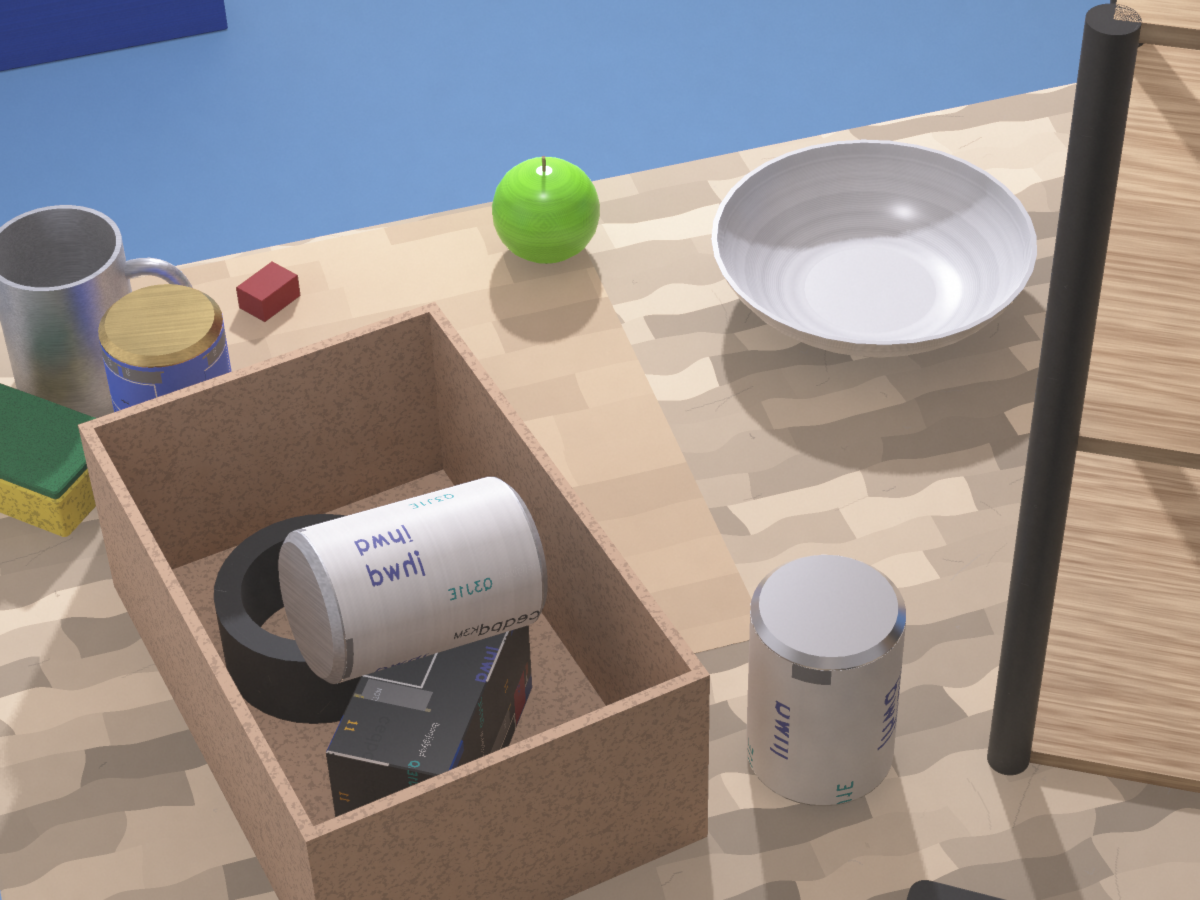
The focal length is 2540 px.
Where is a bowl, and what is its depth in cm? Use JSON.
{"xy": [874, 246], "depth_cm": 156.3}
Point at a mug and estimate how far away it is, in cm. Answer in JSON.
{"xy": [68, 313], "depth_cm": 141.2}
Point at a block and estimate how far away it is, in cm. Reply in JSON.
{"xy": [268, 291], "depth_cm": 152.3}
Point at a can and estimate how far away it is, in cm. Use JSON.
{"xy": [412, 578], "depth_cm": 116.6}
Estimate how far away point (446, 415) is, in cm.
138.6
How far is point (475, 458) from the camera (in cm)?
136.3
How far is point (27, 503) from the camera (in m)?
1.394
